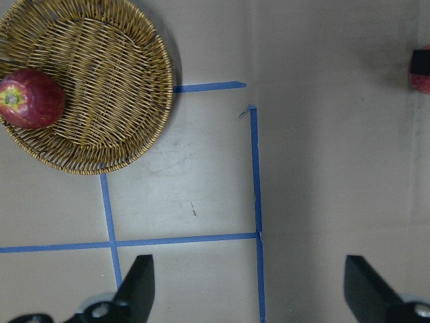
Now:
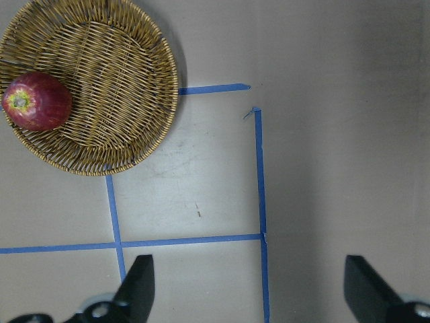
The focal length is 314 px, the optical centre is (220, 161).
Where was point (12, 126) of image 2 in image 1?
[4, 124]
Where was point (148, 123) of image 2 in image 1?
[142, 121]
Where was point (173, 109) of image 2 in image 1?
[168, 107]
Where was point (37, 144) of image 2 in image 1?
[30, 142]
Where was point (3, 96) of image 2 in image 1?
out of view
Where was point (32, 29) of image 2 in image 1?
[24, 25]
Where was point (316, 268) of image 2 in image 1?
[312, 267]
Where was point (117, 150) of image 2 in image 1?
[111, 148]
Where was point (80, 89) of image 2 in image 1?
[73, 86]
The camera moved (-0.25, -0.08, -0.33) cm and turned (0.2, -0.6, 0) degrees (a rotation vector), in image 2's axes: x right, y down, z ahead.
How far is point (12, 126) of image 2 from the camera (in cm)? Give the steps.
Match in image 1: (4, 124)
Lens distortion: small
With the camera's turn undone = (4, 124) rotated by (-0.2, 0.6, 0) degrees = (9, 125)
Parallax in x = 9 − 12 = -3 px, too small to triangulate
Depth by eye ≈ 42.3 cm
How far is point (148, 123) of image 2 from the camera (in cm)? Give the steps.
Match in image 1: (142, 121)
Lens distortion: small
With the camera's turn undone = (142, 121) rotated by (-0.2, 0.6, 0) degrees = (146, 122)
Parallax in x = 146 − 148 = -2 px, too small to triangulate
Depth by eye ≈ 45.0 cm
